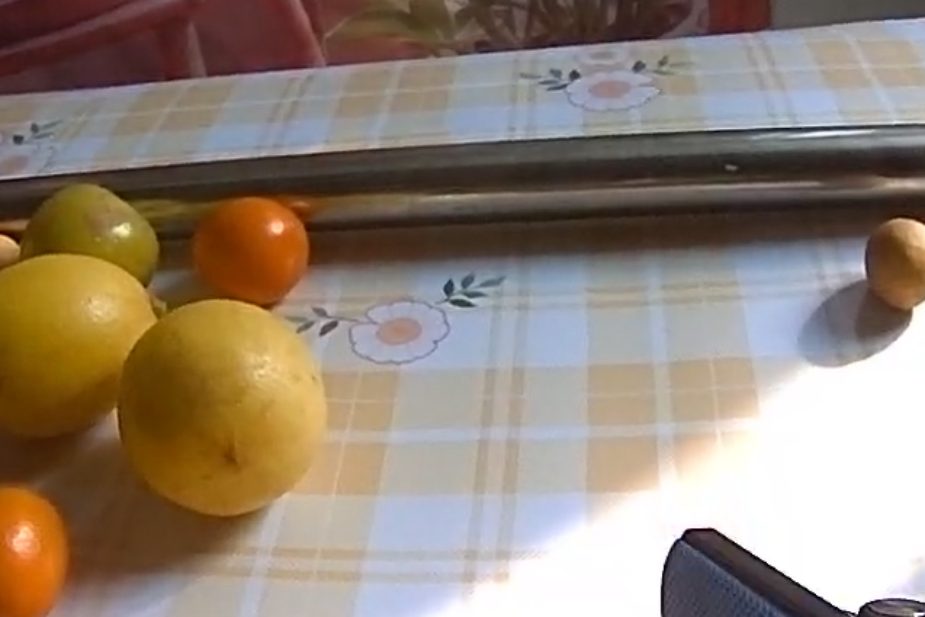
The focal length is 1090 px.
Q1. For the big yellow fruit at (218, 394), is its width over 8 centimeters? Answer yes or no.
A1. No.

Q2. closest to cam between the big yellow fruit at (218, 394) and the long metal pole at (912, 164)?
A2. big yellow fruit

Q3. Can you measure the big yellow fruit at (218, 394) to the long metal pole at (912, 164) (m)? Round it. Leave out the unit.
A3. 0.24

